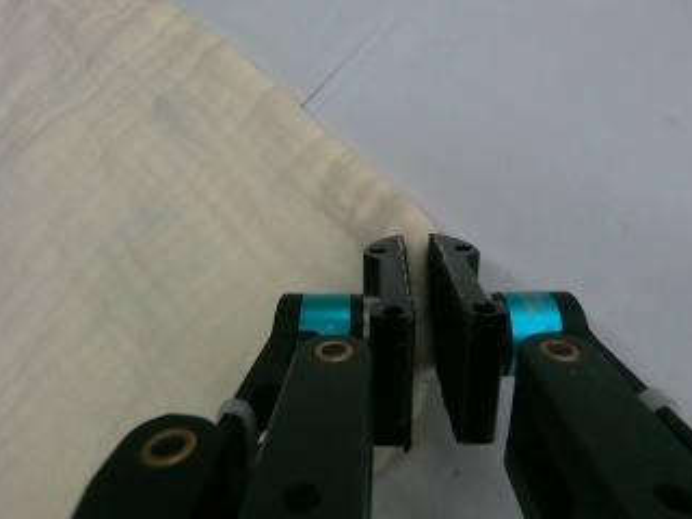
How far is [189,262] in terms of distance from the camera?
0.13 metres

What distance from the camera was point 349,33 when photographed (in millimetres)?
151

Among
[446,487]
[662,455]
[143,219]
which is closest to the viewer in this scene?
[662,455]

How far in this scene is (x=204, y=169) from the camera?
0.14 m

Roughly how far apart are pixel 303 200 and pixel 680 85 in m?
0.10

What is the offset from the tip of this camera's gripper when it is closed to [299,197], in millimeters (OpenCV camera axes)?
(-27, -23, 19)

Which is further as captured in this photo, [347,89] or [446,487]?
[347,89]

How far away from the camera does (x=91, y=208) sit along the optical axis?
144mm

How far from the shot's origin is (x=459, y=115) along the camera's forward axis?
13.1 cm

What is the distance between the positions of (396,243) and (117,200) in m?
0.09

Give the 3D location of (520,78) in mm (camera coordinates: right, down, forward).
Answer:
(50, -51, 131)

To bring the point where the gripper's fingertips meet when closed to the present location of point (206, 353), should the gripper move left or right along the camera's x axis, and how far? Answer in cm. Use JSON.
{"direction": "left", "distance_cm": 4.9}

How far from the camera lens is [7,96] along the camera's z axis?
0.17 metres

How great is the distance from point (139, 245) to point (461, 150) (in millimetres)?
94

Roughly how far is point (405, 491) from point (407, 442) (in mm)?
23

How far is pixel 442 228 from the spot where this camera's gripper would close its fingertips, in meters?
0.02

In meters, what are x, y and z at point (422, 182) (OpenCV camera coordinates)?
(0.021, -0.021, 0.125)

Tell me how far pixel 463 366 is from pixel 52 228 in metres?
0.13

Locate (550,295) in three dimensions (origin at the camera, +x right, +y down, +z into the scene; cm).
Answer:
(3.6, 0.6, 8.0)

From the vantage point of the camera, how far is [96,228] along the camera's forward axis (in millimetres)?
141

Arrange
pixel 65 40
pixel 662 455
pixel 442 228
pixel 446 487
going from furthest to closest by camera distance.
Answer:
pixel 65 40 > pixel 442 228 > pixel 446 487 > pixel 662 455

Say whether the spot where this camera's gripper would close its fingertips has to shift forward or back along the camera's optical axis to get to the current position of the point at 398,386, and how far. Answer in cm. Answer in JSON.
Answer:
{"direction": "back", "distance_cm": 3.5}

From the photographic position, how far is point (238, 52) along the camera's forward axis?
157mm

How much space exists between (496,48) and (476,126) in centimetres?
2.9

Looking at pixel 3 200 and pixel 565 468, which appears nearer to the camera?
pixel 565 468

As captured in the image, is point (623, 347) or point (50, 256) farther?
point (50, 256)

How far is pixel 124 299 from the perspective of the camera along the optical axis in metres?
0.13
